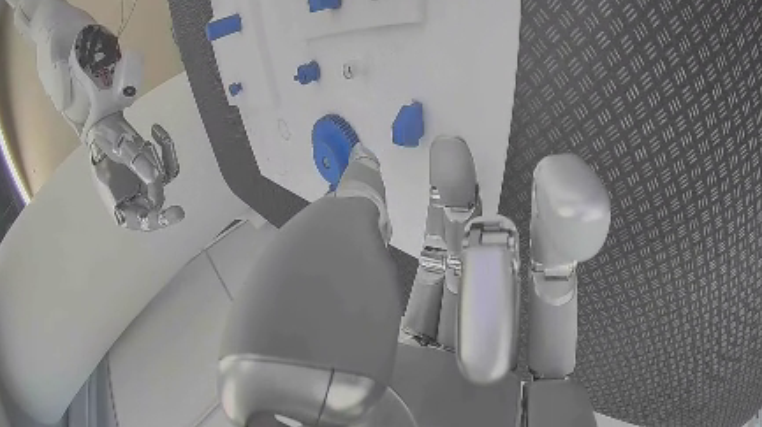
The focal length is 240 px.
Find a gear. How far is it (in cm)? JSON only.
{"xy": [331, 144], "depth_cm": 18.7}
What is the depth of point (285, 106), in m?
0.229
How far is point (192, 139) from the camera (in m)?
1.067
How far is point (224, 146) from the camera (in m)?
0.445
